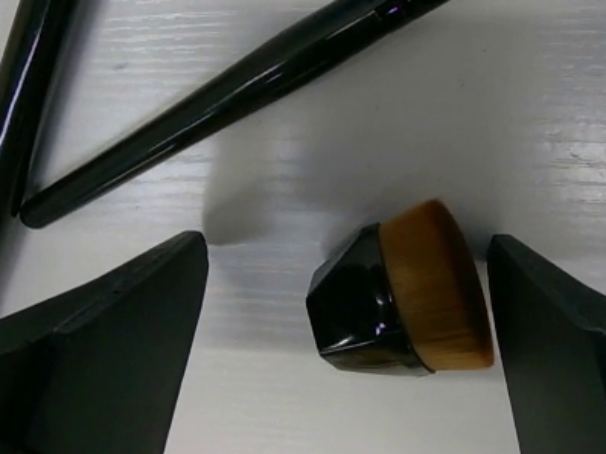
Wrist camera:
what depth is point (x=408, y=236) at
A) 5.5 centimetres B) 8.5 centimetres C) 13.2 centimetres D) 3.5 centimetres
C)
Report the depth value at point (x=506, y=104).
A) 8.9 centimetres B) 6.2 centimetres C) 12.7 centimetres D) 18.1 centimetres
C)
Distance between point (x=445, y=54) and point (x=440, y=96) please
1.0 centimetres
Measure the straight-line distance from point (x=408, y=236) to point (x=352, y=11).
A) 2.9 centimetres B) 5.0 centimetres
B)
